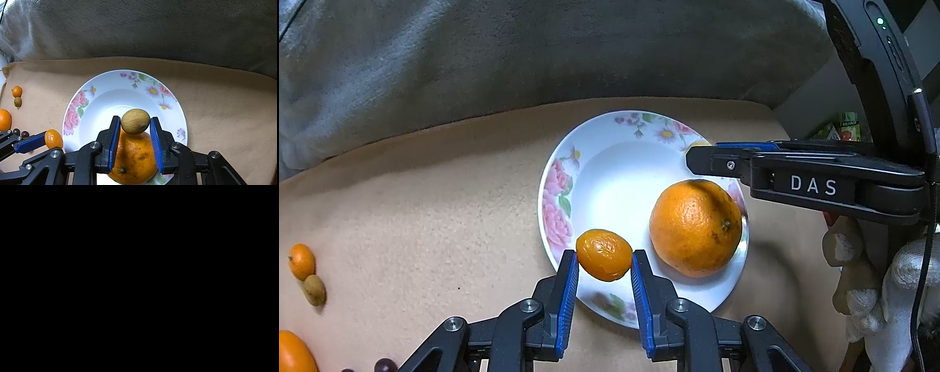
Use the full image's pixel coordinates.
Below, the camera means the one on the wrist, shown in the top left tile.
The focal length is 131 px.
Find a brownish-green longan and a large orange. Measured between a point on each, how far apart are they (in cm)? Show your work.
Brownish-green longan: at (136, 124), depth ≈ 11.2 cm
Large orange: at (133, 163), depth ≈ 11.2 cm
Gap across the image ≈ 4.0 cm
Depth gap = 11.2 - 11.2 = 0.0 cm
Total distance = √(gap across the image² + depth gap²) = √(4.0² + 0.0²) = 4.0 cm
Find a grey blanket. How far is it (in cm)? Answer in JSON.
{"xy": [154, 6], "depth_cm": 10.3}
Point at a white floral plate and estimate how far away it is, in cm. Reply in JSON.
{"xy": [99, 89], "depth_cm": 19.0}
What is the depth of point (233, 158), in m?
0.126
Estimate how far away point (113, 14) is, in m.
0.120
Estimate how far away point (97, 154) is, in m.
0.072
